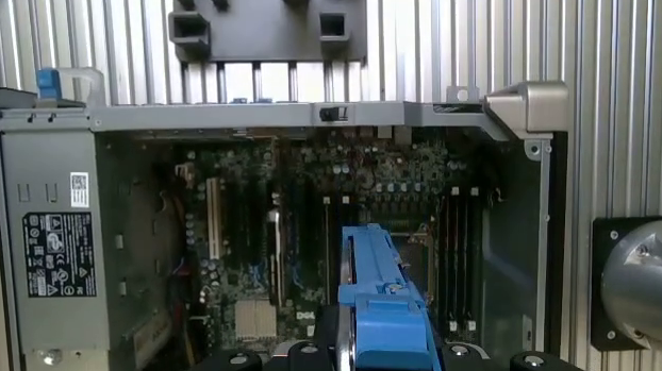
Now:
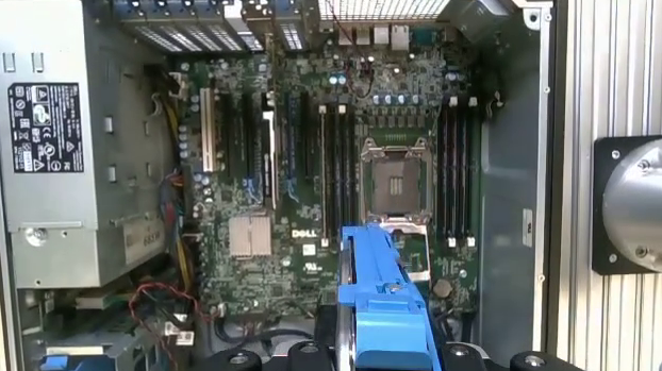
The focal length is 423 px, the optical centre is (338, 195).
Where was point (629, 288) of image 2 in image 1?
[627, 364]
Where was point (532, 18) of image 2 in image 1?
[533, 149]
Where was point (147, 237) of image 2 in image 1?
[155, 331]
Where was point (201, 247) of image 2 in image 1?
[208, 329]
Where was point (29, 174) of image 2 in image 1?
[43, 299]
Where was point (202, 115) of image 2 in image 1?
[208, 204]
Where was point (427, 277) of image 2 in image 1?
hidden
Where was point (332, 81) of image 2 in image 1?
[336, 170]
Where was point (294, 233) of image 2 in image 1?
[298, 315]
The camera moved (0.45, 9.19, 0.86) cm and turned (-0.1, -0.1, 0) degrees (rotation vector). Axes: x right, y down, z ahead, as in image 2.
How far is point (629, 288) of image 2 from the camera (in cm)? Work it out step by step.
Match in image 1: (627, 364)
Lens distortion: small
Without the rotation = (627, 364) rotated by (0.1, 0.1, 0) degrees = (628, 363)
Disparity in y = 363 - 288 = 75 px
Pixels from centre = 363 - 195 = 168 px
Depth = (focal length * move down - pixels from centre * move ahead) / disparity = (423 * 9.19 - 168 * 0.86) / 75 = (3887.37 - 144.48) / 75 = 3742.89 / 75 = 49.9 cm
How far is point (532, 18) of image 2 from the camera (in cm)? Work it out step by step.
Match in image 1: (533, 149)
Lens distortion: small
Without the rotation = (533, 149) rotated by (0.1, 0.1, 0) degrees = (534, 148)
Disparity in y = 148 - 18 = 130 px
Pixels from centre = 148 - 195 = -47 px
Depth = (focal length * move down - pixels from centre * move ahead) / disparity = (423 * 9.19 - (-47) * 0.86) / 130 = (3887.37 - (-40.42)) / 130 = 3927.79 / 130 = 30.2 cm
